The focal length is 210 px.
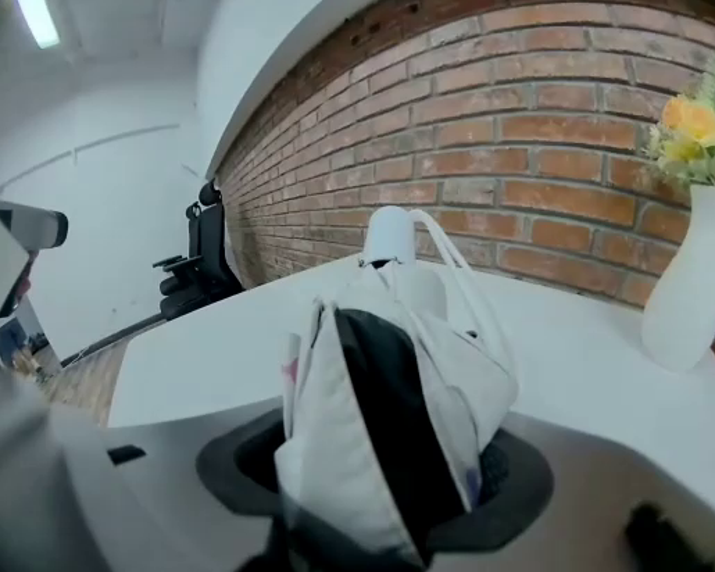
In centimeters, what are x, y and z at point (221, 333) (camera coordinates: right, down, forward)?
(-19.2, 6.6, 26.5)

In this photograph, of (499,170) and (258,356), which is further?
(499,170)

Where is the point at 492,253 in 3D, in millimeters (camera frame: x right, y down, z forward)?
(265, -67, 368)

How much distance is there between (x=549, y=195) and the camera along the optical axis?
25.8 centimetres

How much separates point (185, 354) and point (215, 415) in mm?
130

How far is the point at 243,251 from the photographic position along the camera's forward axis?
1925mm

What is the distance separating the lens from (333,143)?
58.8 centimetres

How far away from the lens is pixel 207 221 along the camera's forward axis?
4.568 feet

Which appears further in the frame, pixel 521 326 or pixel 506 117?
pixel 506 117

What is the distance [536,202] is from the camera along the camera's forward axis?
278 mm

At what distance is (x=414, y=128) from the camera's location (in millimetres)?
394

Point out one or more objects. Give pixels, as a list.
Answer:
- white table [575, 354]
- folded white-and-black umbrella [388, 369]

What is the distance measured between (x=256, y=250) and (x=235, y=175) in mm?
645

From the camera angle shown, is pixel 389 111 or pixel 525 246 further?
pixel 389 111

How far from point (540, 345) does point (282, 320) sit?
1.086 ft

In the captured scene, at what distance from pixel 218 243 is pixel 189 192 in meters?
1.521

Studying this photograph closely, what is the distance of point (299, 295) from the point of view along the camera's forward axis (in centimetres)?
36.9

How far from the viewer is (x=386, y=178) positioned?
49.6 centimetres
